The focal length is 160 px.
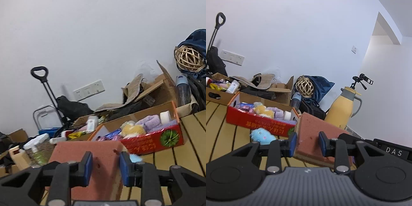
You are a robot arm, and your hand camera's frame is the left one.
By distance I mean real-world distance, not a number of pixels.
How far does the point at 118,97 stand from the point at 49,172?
1.17 metres

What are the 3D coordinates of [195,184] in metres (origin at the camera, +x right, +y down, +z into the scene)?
(0.049, 0.042, 0.069)

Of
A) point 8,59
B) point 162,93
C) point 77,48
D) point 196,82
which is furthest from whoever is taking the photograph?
point 8,59

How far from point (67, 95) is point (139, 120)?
0.83 m

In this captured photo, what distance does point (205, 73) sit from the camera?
83.5 cm

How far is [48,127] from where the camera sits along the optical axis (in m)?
1.48

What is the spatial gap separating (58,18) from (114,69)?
635 mm

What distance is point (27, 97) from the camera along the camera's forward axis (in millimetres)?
1460

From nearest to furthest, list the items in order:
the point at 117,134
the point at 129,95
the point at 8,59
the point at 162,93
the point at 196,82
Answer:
1. the point at 117,134
2. the point at 196,82
3. the point at 162,93
4. the point at 129,95
5. the point at 8,59

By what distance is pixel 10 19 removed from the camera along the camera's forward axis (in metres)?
1.30

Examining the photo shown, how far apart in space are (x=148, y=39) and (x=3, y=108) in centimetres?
157.3

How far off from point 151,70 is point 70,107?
604 mm

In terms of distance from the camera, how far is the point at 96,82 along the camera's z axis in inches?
49.81

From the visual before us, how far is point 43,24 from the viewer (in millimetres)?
1238

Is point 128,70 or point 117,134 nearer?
point 117,134

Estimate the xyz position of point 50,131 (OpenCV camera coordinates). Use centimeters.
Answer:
(-45.2, 23.7, 134.4)

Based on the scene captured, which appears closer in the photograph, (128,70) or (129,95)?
(129,95)

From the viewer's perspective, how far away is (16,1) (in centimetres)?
123.2

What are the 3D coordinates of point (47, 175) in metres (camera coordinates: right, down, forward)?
(-0.033, 0.042, 0.086)

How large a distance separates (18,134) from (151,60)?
1.47 meters

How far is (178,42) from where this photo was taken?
3.370 ft

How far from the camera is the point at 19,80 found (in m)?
1.44
